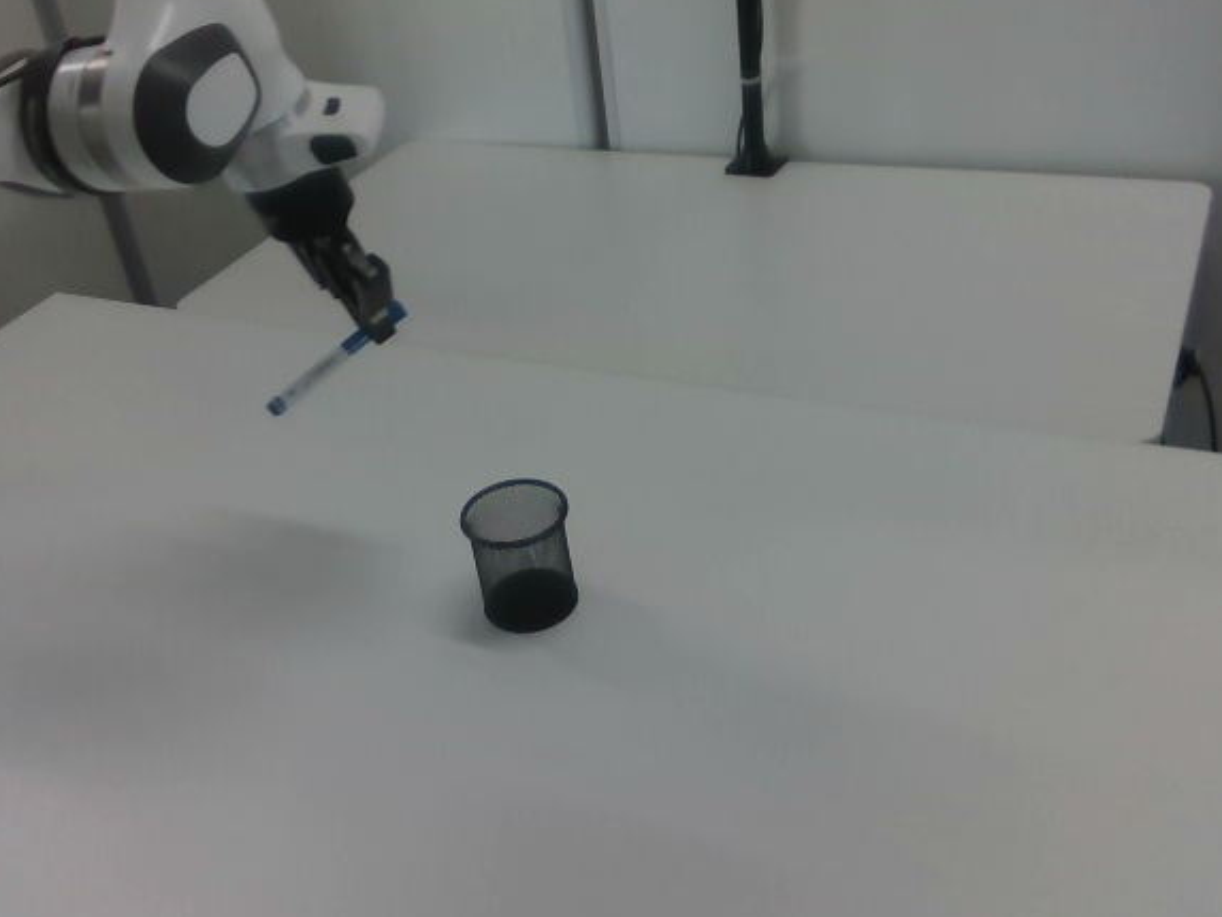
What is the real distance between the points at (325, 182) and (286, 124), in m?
0.060
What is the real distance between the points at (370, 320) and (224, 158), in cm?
24.0
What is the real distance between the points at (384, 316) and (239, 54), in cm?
27.4
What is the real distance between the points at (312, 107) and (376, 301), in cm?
17.0
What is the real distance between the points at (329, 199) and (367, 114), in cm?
7.8
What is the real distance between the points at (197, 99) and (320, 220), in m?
0.173
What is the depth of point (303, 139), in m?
0.928
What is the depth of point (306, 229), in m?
0.984
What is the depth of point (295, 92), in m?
0.929
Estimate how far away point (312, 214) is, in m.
0.978
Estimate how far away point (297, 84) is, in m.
0.933
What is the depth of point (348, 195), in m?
1.001
